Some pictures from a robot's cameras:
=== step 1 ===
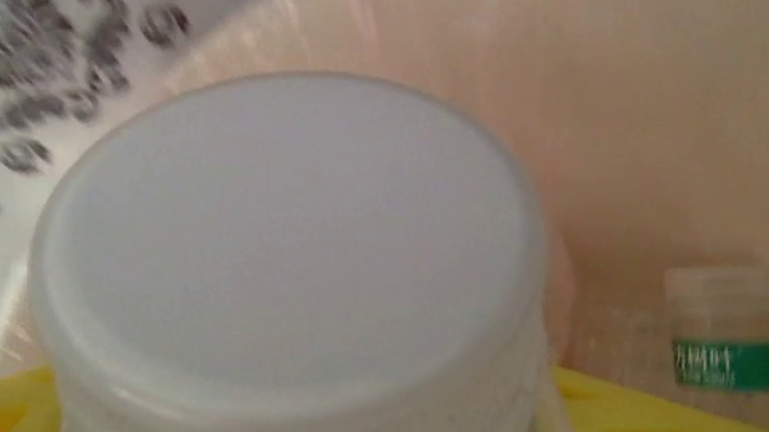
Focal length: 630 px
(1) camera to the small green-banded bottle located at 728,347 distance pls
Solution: 0.250 meters.
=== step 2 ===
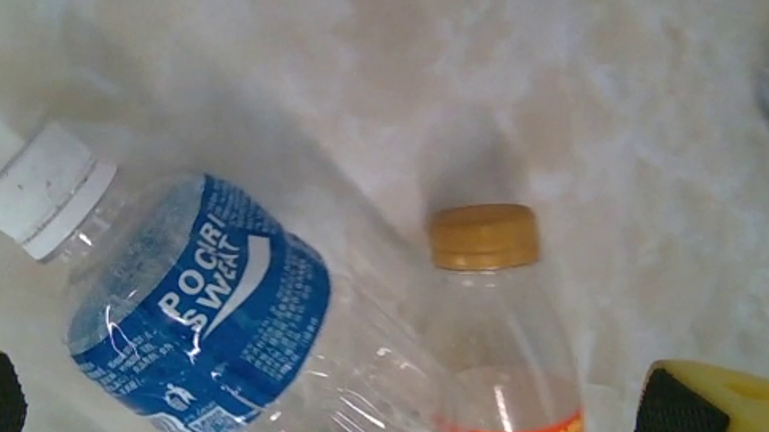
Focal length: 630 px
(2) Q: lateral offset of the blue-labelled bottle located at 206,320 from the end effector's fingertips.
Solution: 0.029 meters to the left.
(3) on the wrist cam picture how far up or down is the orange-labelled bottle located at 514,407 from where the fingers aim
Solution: 0.103 meters down.
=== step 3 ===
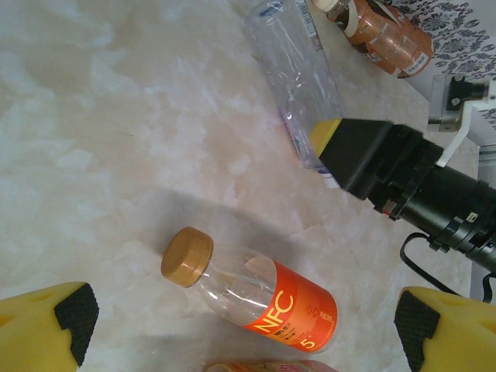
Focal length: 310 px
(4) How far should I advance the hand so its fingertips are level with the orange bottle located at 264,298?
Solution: 0.096 meters.
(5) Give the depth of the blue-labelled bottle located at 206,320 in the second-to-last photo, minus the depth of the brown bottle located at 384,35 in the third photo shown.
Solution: -0.193 meters.
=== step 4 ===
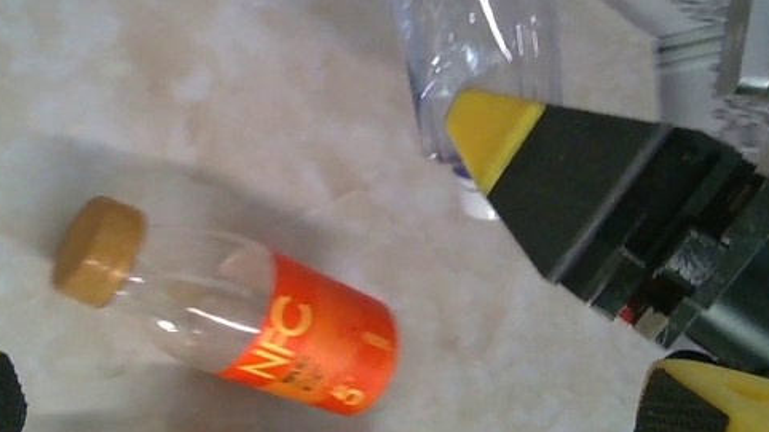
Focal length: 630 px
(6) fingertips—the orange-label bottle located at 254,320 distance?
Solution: 0.161 meters.
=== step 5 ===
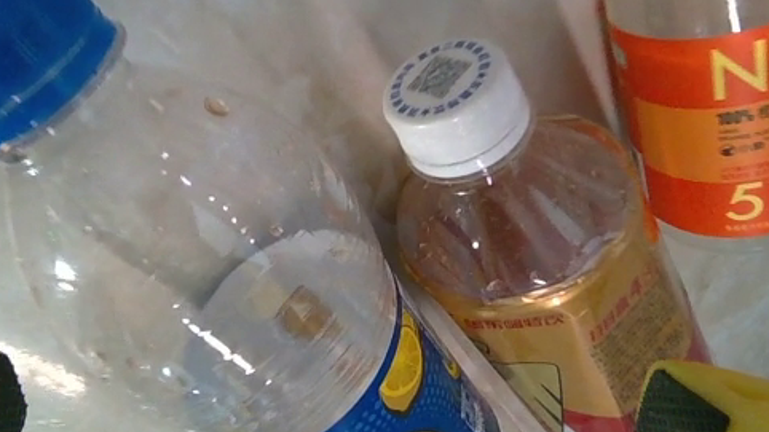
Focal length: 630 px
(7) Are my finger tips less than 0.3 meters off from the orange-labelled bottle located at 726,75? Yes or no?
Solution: Yes.
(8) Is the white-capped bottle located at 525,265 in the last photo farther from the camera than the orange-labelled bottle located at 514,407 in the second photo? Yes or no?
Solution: No.
